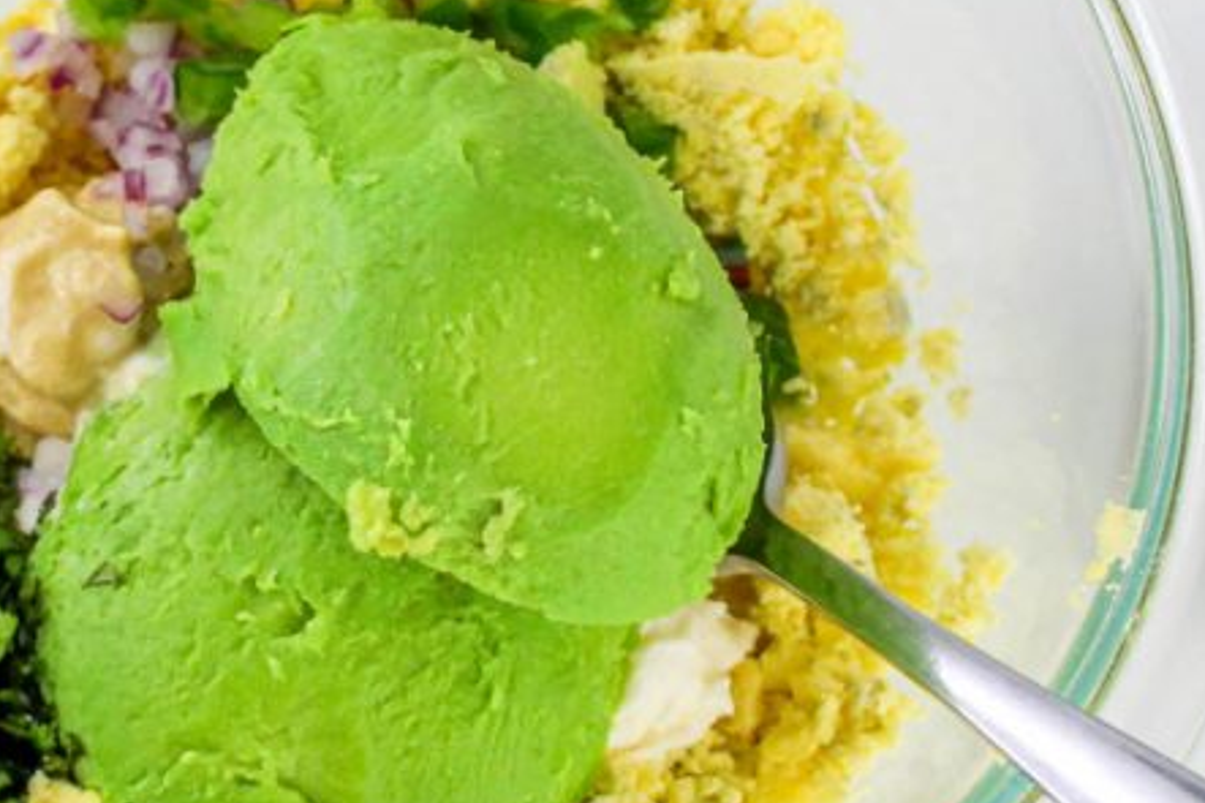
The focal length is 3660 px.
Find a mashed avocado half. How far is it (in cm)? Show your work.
Position in the image: (474, 322)
Edges: (251, 83), (708, 578)
Size in pixels = √((708 - 251)² + (578 - 83)²) = 674 px
Physical size ≈ 6.8 cm
Distance = focal length × physical size / size in pixels = 3660 × 6.8 / 674 = 36.9 cm
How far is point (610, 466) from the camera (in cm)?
36.9
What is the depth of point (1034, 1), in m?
0.409
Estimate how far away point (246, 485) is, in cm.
38.4
